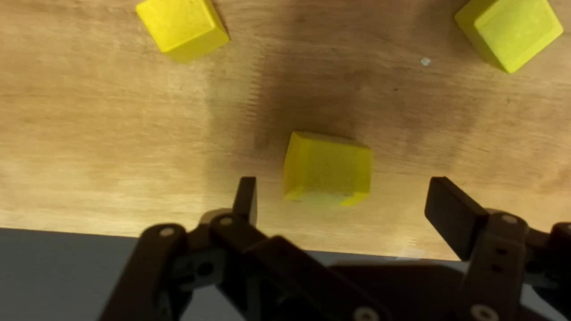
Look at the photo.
Can you see whether the spot at pixel 531,243 or the spot at pixel 73,31 is farther from the camera?
spot at pixel 73,31
Is it the case that the spot at pixel 415,50 is closer to the camera than the spot at pixel 422,170?
yes
The spot at pixel 130,220: more than 10 cm from the lens or not?
yes
How far do you reckon the spot at pixel 138,232 is from the spot at pixel 531,243 (centimeters)? Just the number.
21.7
Say the depth of the spot at pixel 138,232. Answer in centimeters. Just the number.
22.4
How far is the spot at pixel 78,64 from where the picture was taken (centimeters)? Just the number.
16.4
Find the distance between the spot at pixel 130,220 and the spot at pixel 415,50. Answer in centimeters. Just the number.
20.3
